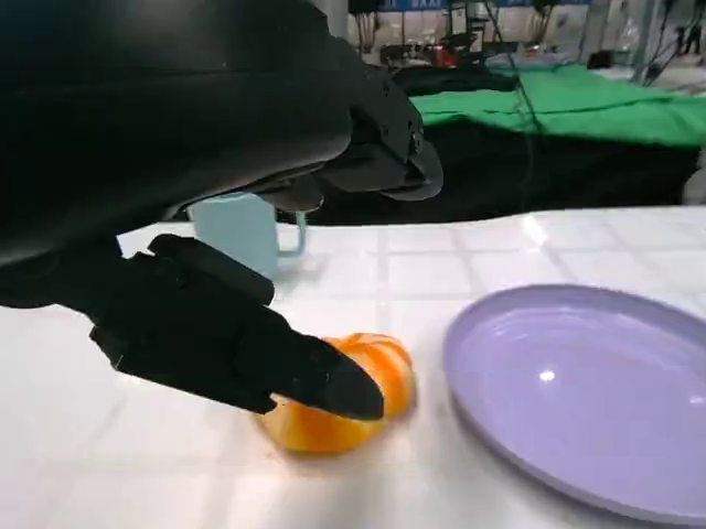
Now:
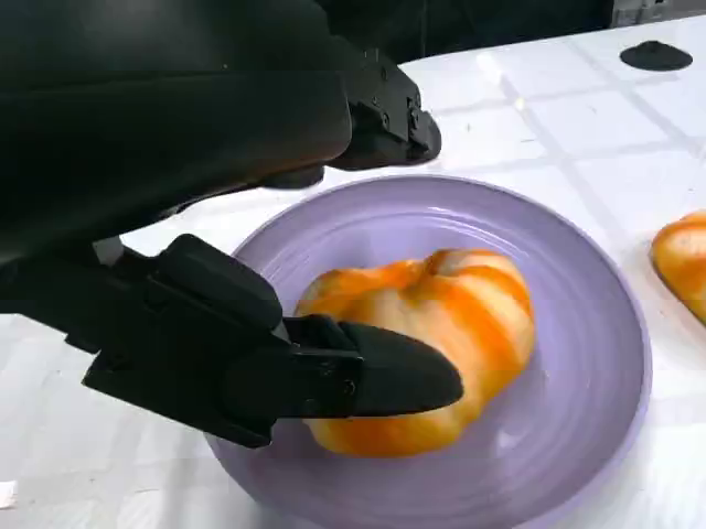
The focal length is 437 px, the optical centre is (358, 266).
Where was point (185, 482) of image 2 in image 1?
[438, 476]
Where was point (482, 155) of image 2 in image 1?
[605, 283]
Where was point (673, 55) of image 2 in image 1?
out of view
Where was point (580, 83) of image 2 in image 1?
[669, 242]
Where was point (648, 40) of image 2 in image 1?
out of view
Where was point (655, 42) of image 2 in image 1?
out of view
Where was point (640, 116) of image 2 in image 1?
out of view
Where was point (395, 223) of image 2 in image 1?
[556, 319]
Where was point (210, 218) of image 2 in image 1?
[395, 302]
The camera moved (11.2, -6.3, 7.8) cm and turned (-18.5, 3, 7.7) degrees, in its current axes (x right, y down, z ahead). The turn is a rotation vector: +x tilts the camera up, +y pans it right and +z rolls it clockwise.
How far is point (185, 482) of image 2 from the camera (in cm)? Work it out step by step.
Match in image 1: (438, 476)
Lens distortion: small
With the camera's turn undone = (438, 476) rotated by (18.5, -3, -7.7) degrees = (424, 311)
Disparity in x = 424 - 185 = 239 px
Pixels from centre = 424 - 358 = 66 px
Depth = (focal length · move right - pixels from centre · move ahead) / disparity = (437 · 11.2 - 66 · 7.8) / 239 = (4894.4 - 514.8) / 239 = 4379.6 / 239 = 18.3 cm
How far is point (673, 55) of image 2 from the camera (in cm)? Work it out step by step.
Match in image 1: out of view, so can't triangulate
Depth by eye ≈ 39.7 cm
